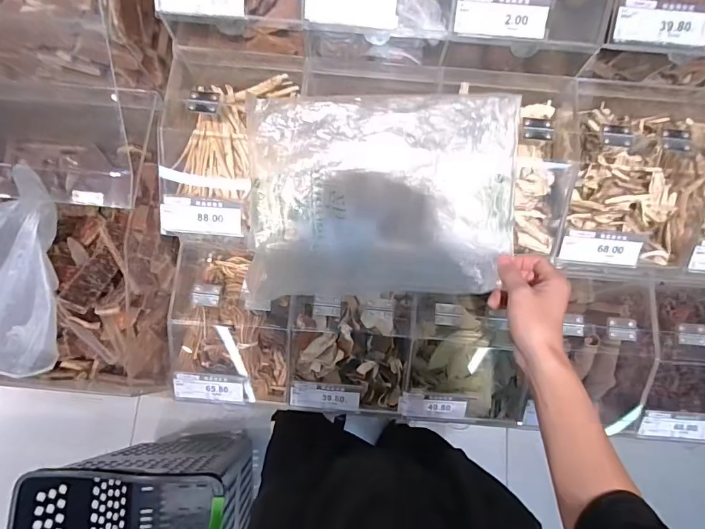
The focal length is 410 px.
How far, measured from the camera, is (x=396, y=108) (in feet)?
1.588

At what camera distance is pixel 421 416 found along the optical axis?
598 mm

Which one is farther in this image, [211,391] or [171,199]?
[211,391]

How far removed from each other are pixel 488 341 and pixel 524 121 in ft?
1.003

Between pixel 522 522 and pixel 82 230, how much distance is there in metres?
0.745

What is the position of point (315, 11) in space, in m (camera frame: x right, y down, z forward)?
(-0.041, -0.280, 0.458)

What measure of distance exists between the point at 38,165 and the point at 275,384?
1.749 ft

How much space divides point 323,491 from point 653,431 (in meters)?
0.476

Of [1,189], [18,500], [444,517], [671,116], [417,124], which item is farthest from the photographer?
[18,500]

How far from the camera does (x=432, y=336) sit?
59.2 cm

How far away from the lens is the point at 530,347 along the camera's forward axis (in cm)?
42.7

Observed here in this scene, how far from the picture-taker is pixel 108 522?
106.6 centimetres

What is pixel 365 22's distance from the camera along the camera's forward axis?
1.511 feet

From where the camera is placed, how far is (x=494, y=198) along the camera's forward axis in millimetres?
491

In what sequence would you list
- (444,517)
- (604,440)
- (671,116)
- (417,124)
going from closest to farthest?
(604,440)
(444,517)
(417,124)
(671,116)

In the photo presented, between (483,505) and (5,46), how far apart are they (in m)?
0.751

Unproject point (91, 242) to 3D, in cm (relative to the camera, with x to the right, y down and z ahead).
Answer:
(-42.4, -3.6, 67.0)

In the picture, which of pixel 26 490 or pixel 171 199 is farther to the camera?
pixel 26 490

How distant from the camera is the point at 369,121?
48.4 centimetres

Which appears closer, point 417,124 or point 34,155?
point 417,124

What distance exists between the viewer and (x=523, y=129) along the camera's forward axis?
0.499 meters

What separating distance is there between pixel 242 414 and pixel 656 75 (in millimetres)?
1341

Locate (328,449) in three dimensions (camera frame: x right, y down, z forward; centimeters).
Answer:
(-3.5, 27.5, 61.4)
